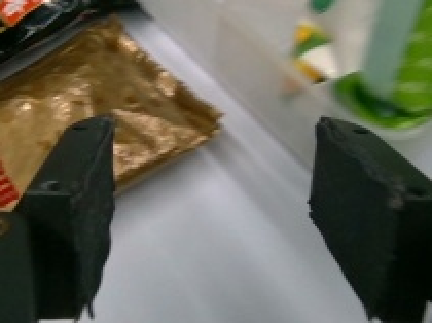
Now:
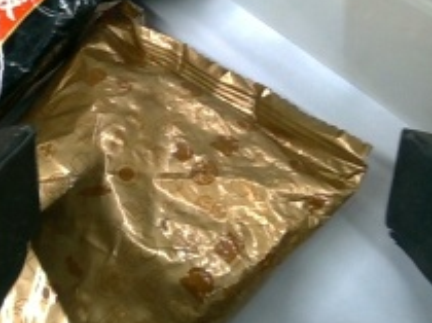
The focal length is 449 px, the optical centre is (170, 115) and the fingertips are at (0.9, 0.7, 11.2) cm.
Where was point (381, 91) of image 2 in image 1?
[229, 82]
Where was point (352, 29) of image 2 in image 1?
[219, 46]
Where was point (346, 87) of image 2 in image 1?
[213, 85]
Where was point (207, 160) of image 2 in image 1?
[143, 106]
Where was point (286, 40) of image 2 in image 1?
[187, 56]
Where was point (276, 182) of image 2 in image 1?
[176, 124]
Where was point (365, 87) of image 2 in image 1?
[222, 81]
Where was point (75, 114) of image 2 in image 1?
[74, 65]
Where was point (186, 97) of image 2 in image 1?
[139, 76]
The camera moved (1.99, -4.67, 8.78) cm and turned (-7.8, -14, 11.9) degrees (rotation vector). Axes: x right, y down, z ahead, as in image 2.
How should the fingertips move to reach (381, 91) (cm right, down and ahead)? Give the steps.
In image 1: (229, 82)
Lens distortion: small
Corrected for the turn = (229, 82) rotated by (7.8, 14, -11.9) degrees = (333, -9)
Disparity in y = -9 - 91 = -100 px
Pixels from centre = -9 - 115 = -124 px
Depth = (focal length · move down - pixels from centre · move ahead) / disparity = (449 · (-4.67) - (-124) · 8.78) / (-100) = (-2096.83 - (-1088.72)) / (-100) = -1008.11 / (-100) = 10.1 cm
Right of the camera = (x - centre x) · depth / focal length = (381 - 170) · 10.1 / 449 = 4.7 cm
Down from the camera = (y - centre y) · depth / focal length = (91 - 115) · 10.1 / 449 = -0.5 cm
From the fingertips = (right, down, depth) - fingertips = (4.7, -0.5, 10.1) - (0.9, 0.7, 11.2) = (3.8, -1.2, -1.1) cm
Between the fingers? maybe
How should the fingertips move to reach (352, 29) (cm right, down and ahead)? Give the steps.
In image 1: (219, 46)
Lens distortion: small
Corrected for the turn = (219, 46) rotated by (7.8, 14, -11.9) degrees = (315, -46)
Disparity in y = -46 - 29 = -75 px
Pixels from centre = -46 - 115 = -161 px
Depth = (focal length · move down - pixels from centre · move ahead) / disparity = (449 · (-4.67) - (-161) · 8.78) / (-75) = (-2096.83 - (-1413.58)) / (-75) = -683.25 / (-75) = 9.1 cm
Right of the camera = (x - centre x) · depth / focal length = (352 - 170) · 9.1 / 449 = 3.7 cm
Down from the camera = (y - centre y) · depth / focal length = (29 - 115) · 9.1 / 449 = -1.7 cm
From the fingertips = (right, down, depth) - fingertips = (3.7, -1.7, 9.1) - (0.9, 0.7, 11.2) = (2.8, -2.4, -2.1) cm
Between the fingers? no
